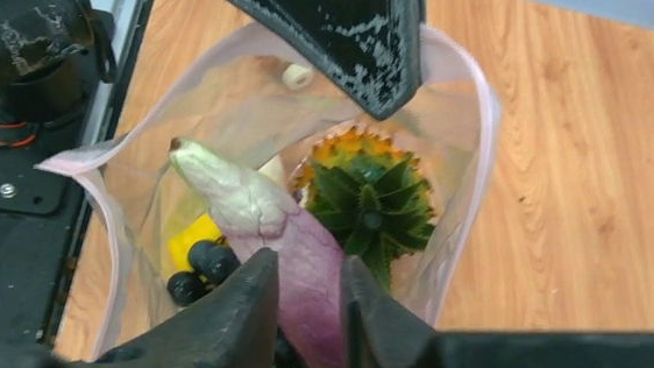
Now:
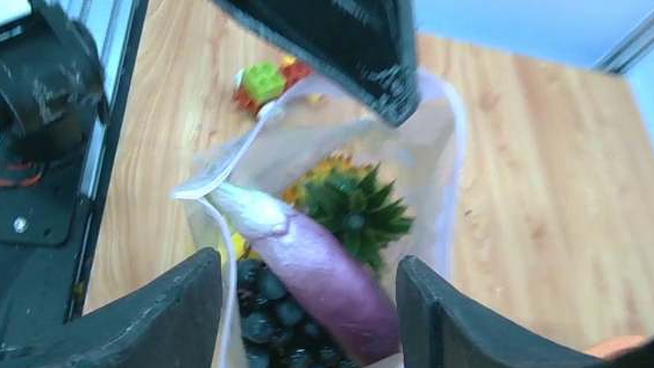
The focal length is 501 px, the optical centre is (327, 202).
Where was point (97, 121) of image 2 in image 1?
[99, 79]
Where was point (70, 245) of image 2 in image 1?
[62, 215]
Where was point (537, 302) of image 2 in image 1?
[598, 309]
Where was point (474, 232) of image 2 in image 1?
[528, 222]
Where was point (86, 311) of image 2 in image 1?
[74, 289]
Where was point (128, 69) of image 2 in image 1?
[143, 22]
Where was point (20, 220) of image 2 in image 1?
[8, 186]
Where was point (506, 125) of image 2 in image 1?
[575, 98]
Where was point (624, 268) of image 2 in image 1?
out of view
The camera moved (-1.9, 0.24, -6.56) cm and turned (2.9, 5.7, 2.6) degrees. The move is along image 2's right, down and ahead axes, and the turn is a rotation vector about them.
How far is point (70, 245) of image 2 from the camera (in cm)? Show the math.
In image 1: (62, 215)
Lens distortion: small
Without the rotation = (62, 215) rotated by (-2.9, -5.7, -2.6) degrees = (-5, 256)
Parallax in x = -5 - 70 = -75 px
Pixels from centre = -5 - 327 = -332 px
Depth = (focal length * move right - pixels from centre * move ahead) / parallax = (501 * (-1.9) - (-332) * (-6.56)) / (-75) = (-951.9 - 2177.92) / (-75) = -3129.82 / (-75) = 41.7 cm
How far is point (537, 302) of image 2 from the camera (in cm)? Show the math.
In image 1: (598, 309)
Lens distortion: small
Without the rotation = (598, 309) rotated by (-2.9, -5.7, -2.6) degrees = (544, 319)
Parallax in y = 319 - 302 = 17 px
Pixels from centre = 319 - 202 = 117 px
Depth = (focal length * move down - pixels from centre * move ahead) / parallax = (501 * 0.24 - 117 * (-6.56)) / 17 = (120.24 - (-767.52)) / 17 = 887.76 / 17 = 52.2 cm
